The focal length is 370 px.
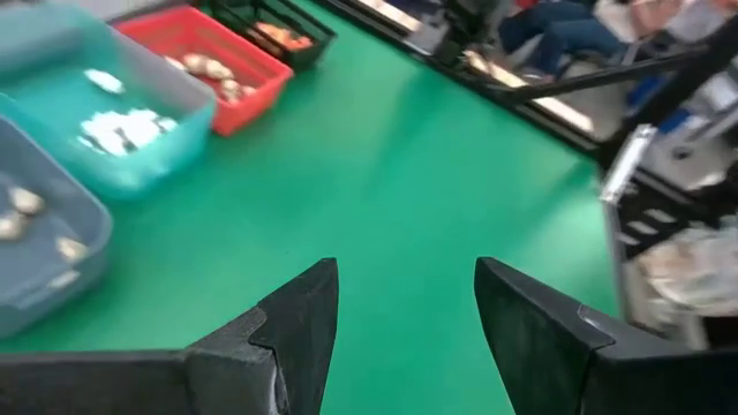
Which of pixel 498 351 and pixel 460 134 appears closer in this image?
pixel 498 351

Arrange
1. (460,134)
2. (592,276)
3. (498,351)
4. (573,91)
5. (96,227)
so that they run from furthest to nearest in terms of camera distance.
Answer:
(573,91) → (460,134) → (592,276) → (96,227) → (498,351)

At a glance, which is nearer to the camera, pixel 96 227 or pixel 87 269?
pixel 87 269

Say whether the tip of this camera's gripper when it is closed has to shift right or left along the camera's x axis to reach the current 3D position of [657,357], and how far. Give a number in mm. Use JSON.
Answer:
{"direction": "right", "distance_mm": 26}

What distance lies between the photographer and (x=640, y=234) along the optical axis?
80.4cm

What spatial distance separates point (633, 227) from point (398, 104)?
1.956 ft

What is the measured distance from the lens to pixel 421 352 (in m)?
0.349

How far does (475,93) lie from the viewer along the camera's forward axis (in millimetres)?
725

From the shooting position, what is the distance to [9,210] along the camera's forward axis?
0.922 feet

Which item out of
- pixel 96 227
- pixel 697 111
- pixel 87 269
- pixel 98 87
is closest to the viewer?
pixel 87 269

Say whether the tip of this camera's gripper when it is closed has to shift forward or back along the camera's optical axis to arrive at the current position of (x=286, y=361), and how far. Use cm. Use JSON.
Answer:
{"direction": "back", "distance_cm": 4.6}

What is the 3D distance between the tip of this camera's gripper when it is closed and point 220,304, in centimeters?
24.3

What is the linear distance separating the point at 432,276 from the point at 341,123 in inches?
9.46

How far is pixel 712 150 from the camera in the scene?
3.480 metres

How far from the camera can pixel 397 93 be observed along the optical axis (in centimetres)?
61.3

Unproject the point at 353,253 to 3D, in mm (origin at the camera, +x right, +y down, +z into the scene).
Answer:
(-20, 43, 387)

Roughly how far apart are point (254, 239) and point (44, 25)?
28.0 centimetres

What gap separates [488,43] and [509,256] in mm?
468

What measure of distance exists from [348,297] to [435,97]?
1.417 ft

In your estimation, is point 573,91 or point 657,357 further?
point 573,91

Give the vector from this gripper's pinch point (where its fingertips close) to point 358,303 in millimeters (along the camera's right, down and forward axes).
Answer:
(-24, 69, 245)

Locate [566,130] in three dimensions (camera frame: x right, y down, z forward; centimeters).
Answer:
(39.1, -16.2, 74.9)

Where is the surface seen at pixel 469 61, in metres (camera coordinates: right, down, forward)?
(0.195, -0.300, 0.746)

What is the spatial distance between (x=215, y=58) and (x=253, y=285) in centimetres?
30.2

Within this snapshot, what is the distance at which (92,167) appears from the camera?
28.9cm

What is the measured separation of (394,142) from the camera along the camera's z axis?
531 mm

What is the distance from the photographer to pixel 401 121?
0.568 m
